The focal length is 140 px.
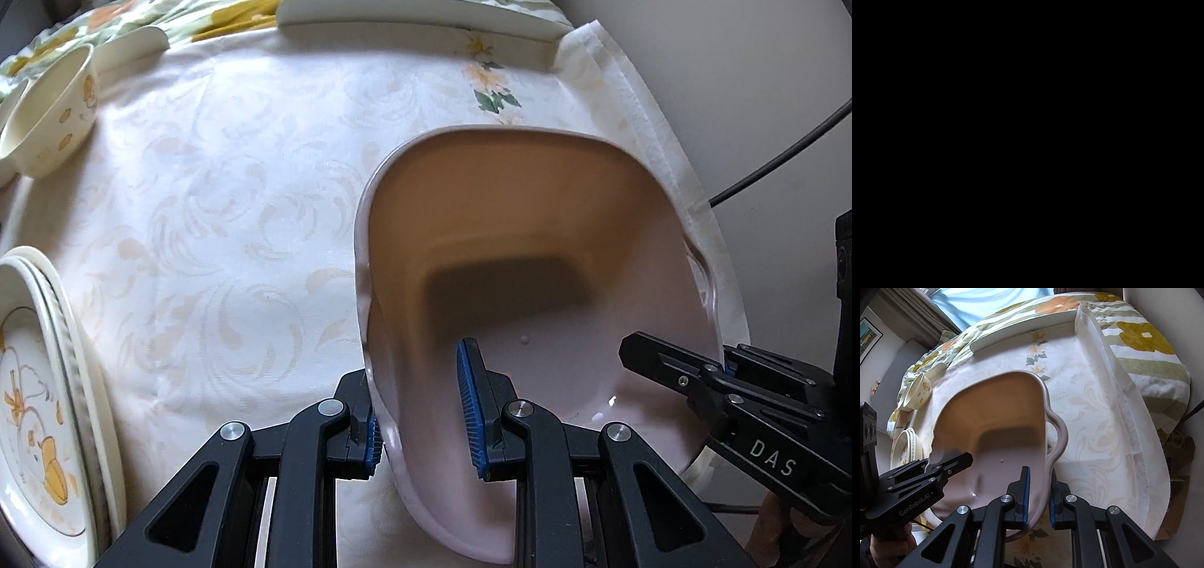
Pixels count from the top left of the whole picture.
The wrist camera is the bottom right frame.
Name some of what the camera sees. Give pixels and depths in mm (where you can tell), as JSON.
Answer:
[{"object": "handle", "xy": [1059, 436]}, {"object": "dish", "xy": [1002, 421], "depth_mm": 165}, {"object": "floral blanket", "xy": [1140, 335]}]

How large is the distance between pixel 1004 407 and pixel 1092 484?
12.2cm

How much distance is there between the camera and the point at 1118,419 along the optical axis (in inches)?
4.99

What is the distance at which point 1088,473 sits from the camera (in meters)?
0.12

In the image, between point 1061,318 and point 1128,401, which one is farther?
point 1061,318

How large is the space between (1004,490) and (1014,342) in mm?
258

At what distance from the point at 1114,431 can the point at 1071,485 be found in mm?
69

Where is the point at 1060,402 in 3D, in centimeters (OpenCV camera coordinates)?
(3.3, -3.0, 16.3)

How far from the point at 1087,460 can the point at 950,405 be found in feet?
0.52

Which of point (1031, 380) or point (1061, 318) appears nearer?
point (1031, 380)

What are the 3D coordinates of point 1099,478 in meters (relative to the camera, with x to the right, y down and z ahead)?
(0.064, 0.047, 0.118)

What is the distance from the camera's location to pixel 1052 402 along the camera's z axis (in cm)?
16.7

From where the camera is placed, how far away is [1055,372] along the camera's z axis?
0.18 meters

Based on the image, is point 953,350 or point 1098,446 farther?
point 953,350

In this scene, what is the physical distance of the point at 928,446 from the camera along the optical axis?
0.775 feet

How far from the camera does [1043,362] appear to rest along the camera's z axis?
0.20 m

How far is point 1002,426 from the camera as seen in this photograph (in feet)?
0.54

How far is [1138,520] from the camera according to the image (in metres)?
0.08
